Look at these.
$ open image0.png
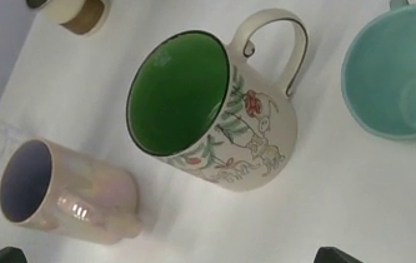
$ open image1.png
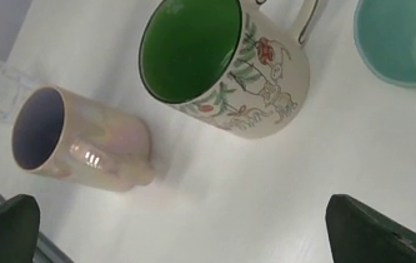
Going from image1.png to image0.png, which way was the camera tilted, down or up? up
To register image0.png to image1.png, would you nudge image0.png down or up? up
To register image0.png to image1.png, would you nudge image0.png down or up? up
